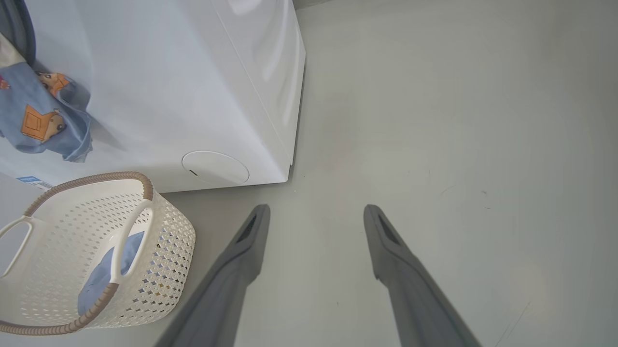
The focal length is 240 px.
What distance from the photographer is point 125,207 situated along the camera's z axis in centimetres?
43.9

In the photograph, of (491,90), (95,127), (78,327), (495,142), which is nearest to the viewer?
(78,327)

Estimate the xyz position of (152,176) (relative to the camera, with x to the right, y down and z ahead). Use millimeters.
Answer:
(-278, 6, 426)

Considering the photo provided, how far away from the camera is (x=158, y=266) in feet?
1.055

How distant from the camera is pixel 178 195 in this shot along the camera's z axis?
495 millimetres

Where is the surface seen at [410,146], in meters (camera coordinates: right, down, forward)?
(0.181, -0.047, 0.416)

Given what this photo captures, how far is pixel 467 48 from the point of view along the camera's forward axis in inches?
20.22

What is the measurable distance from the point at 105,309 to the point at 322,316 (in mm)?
249

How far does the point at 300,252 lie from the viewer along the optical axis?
363 mm

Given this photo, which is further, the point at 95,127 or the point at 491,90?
the point at 491,90

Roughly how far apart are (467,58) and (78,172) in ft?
2.656

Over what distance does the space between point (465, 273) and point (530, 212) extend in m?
0.127

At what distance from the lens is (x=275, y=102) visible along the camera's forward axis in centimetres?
37.5

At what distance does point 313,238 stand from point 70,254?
1.509ft

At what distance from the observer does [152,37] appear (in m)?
0.207

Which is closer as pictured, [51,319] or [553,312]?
[553,312]

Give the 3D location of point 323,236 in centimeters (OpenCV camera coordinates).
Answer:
(2.6, 9.8, 36.7)

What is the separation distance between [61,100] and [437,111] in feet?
1.844

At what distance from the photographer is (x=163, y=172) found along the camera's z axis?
412 millimetres

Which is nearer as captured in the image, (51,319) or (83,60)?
(83,60)

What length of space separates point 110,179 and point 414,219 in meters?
0.478

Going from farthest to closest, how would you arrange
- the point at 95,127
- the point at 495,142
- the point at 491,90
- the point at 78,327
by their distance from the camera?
the point at 491,90
the point at 495,142
the point at 95,127
the point at 78,327

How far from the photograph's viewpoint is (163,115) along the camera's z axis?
29.2 cm
